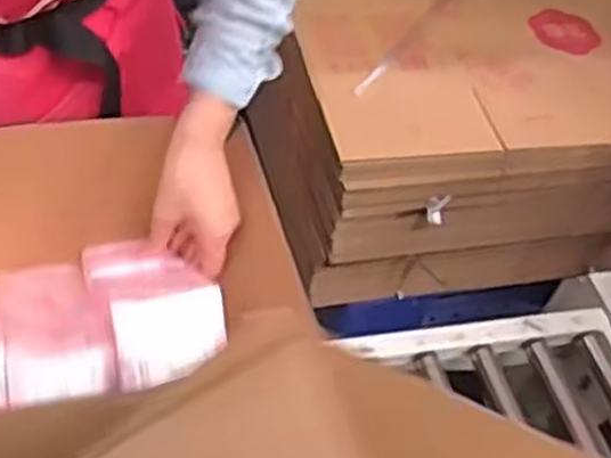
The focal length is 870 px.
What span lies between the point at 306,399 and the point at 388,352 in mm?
790

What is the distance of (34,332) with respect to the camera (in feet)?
2.30

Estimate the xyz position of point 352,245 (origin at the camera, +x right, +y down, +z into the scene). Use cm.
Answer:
(7.4, 2.7, 151.3)

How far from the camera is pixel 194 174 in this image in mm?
730

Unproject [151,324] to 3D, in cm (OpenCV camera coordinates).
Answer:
(-12.1, 7.3, 66.7)

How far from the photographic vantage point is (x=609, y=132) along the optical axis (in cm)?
151.6

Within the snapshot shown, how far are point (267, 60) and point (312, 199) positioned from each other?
90.8 centimetres

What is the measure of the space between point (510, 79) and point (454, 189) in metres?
0.25

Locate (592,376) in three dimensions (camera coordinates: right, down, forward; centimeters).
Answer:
(38.6, 20.1, 127.6)

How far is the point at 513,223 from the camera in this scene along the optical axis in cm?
160.9

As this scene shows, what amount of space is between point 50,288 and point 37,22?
0.27 meters

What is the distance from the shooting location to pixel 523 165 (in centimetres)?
148.1

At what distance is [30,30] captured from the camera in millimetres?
675

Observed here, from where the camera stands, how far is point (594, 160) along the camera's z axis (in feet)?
4.98

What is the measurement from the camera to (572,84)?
1594 mm

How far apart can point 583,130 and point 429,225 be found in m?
0.29

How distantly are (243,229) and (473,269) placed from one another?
975 millimetres

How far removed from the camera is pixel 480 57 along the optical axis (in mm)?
1594
